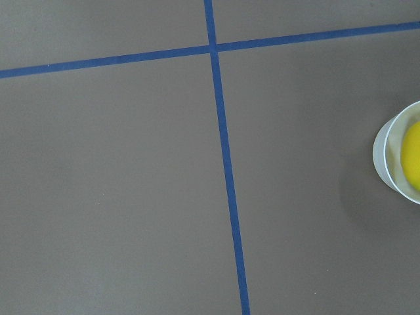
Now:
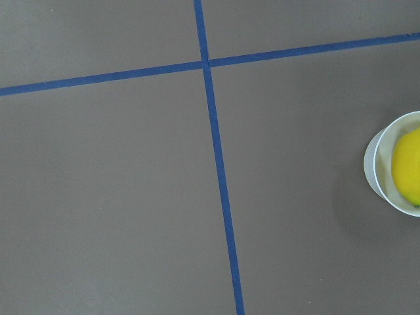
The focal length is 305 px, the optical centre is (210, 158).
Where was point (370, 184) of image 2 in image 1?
[379, 174]
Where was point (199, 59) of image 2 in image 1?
[206, 43]
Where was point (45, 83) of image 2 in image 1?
[49, 65]
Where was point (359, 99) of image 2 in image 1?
[369, 87]
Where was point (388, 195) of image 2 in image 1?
[397, 184]
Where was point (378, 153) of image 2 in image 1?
[388, 142]
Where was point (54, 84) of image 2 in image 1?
[58, 67]
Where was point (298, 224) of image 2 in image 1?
[304, 214]
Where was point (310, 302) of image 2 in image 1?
[315, 293]
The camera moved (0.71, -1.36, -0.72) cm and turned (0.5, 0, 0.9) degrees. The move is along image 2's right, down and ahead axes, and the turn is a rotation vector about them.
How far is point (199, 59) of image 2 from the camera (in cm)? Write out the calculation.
In image 1: (206, 43)
Lens distortion: small
With the camera's turn undone = (206, 43) rotated by (-0.5, 0, -0.9) degrees = (204, 46)
Parallax in y = 46 − 59 = -13 px
Pixels from centre = 46 − 158 = -112 px
Depth = (focal length × move down − pixels from centre × move ahead) ÷ parallax = (305 × (-1.36) − (-112) × (-0.72)) ÷ (-13) = (-414.8 − 80.64) ÷ (-13) = -495.44 ÷ (-13) = 38.1 cm
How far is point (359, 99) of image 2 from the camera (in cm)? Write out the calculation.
In image 1: (369, 87)
Lens distortion: small
With the camera's turn undone = (369, 87) rotated by (-0.5, 0, -0.9) degrees = (368, 87)
Parallax in y = 87 − 99 = -12 px
Pixels from centre = 87 − 158 = -71 px
Depth = (focal length × move down − pixels from centre × move ahead) ÷ parallax = (305 × (-1.36) − (-71) × (-0.72)) ÷ (-12) = (-414.8 − 51.12) ÷ (-12) = -465.92 ÷ (-12) = 38.8 cm
